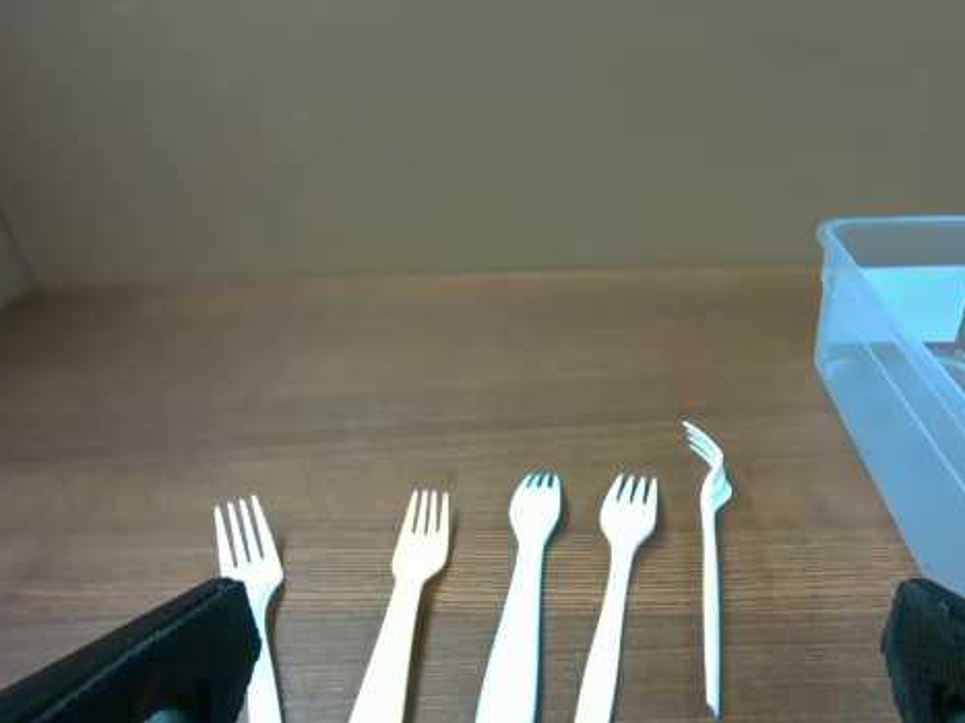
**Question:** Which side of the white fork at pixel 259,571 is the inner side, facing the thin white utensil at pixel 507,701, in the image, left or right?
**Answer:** right

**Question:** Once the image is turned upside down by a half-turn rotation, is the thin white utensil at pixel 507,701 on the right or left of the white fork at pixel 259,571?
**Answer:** left

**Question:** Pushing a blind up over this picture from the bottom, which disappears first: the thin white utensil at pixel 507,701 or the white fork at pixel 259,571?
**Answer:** the thin white utensil

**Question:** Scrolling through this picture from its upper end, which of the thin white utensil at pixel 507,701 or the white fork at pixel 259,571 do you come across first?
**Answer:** the white fork

